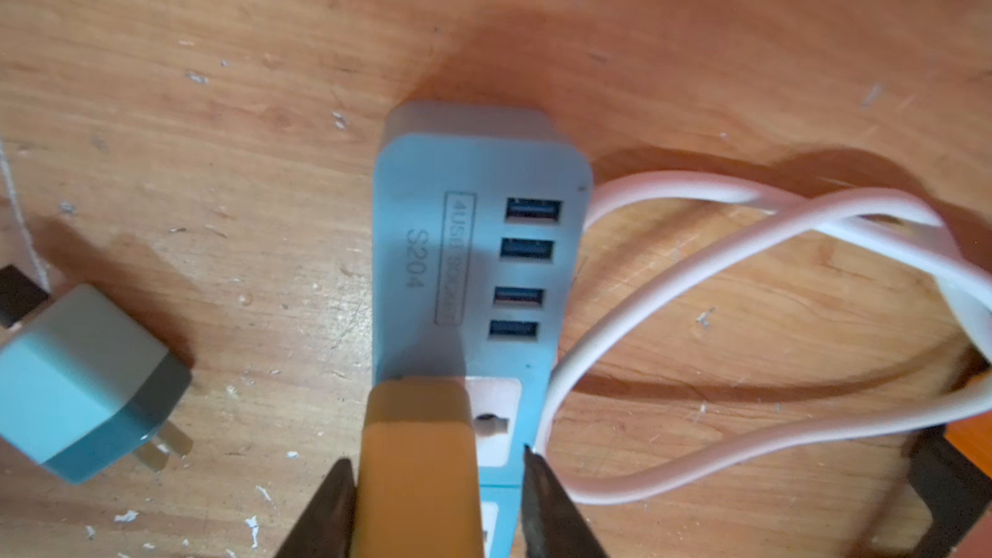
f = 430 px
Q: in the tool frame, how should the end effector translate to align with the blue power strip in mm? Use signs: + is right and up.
[-1, +40]

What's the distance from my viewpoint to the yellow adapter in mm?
80

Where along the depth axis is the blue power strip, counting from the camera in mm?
97

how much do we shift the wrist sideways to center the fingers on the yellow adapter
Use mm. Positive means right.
-5

